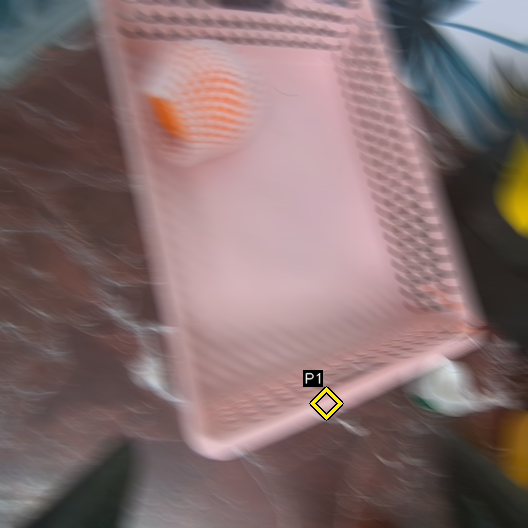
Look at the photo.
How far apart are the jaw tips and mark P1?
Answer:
13 cm
